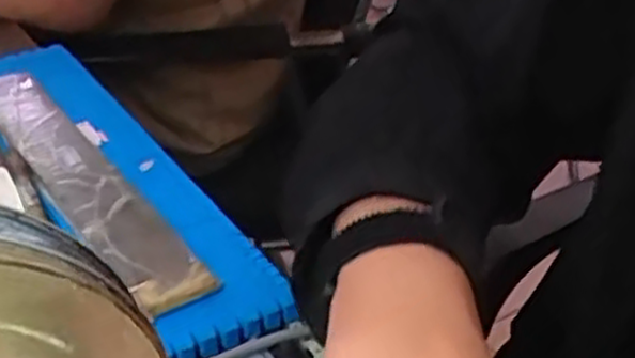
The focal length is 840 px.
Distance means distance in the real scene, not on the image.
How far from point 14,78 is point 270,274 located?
267mm

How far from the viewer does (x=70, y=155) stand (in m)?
0.506

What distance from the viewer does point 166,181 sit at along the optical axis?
49.4cm

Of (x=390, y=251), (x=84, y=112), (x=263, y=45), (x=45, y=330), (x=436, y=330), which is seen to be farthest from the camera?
(x=263, y=45)

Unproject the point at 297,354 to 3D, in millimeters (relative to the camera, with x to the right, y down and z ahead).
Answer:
(-10, 85, 402)

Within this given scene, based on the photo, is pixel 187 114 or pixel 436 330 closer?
pixel 436 330

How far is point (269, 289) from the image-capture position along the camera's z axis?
0.418 meters

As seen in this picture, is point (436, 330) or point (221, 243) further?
point (221, 243)

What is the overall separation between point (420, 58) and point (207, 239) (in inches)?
6.17

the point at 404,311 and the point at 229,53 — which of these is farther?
the point at 229,53

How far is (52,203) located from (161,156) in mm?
76

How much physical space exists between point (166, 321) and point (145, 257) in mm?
41

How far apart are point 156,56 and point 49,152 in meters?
0.275

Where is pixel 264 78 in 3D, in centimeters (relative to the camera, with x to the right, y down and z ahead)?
(-5.4, -10.2, 85.7)

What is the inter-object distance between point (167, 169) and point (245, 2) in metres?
0.368

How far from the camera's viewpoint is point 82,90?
1.906 ft

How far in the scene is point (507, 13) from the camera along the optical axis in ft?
1.159

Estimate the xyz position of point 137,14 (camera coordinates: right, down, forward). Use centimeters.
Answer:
(-16.0, -14.7, 75.5)

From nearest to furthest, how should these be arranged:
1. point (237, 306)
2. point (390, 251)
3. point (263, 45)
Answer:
point (390, 251), point (237, 306), point (263, 45)

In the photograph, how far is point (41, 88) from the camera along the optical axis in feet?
1.889

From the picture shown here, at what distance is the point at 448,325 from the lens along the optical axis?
263 millimetres

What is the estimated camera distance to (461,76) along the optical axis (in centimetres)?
35.3

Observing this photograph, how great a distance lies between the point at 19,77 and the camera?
584 mm
